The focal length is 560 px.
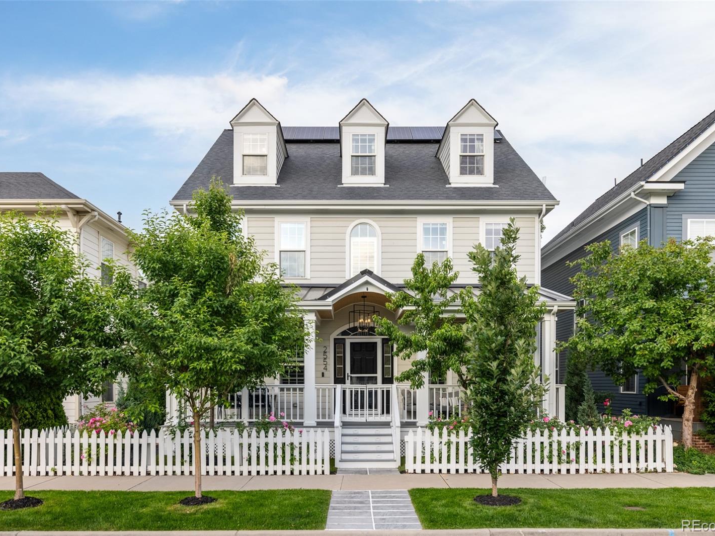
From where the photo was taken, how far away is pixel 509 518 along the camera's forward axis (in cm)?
802

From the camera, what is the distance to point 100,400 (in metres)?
17.3

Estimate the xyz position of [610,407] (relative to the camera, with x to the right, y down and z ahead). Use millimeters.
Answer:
(7125, 3916, 15779)

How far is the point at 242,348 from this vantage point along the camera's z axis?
8751mm

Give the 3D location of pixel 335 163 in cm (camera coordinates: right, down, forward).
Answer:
(-71, -345, 1847)

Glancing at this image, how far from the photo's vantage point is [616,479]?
10766mm

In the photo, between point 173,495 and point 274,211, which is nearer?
point 173,495

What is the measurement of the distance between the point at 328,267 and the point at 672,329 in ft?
29.3

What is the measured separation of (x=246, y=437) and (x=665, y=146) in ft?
57.5

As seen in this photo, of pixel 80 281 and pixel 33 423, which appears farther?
pixel 33 423

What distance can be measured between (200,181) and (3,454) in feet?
29.2

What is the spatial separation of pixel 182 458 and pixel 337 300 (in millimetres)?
5042

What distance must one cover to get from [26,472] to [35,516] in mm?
3662

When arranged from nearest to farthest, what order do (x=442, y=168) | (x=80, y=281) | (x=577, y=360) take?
(x=80, y=281) → (x=577, y=360) → (x=442, y=168)

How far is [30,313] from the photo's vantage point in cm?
863

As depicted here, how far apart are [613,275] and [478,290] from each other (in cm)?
403

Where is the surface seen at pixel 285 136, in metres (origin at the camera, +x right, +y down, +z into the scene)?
(-2.63, -4.82, 20.50)

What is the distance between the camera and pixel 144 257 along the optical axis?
9424 millimetres

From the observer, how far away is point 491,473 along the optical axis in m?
9.02

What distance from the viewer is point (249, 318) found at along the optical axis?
9.39 meters

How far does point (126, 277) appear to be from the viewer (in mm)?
9691

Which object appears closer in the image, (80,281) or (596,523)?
(596,523)

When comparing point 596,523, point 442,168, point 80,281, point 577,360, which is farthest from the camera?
point 442,168
